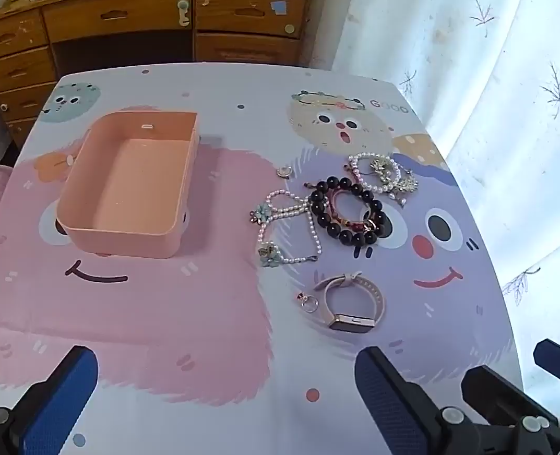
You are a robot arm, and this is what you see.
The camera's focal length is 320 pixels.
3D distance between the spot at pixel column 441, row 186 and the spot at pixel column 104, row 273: 0.47m
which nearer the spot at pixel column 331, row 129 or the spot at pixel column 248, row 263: the spot at pixel column 248, row 263
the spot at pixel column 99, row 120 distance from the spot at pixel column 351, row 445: 0.45m
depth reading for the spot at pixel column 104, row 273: 0.28m
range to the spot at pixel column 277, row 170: 0.39m
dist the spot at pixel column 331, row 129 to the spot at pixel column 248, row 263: 0.26m
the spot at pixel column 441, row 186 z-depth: 0.45m
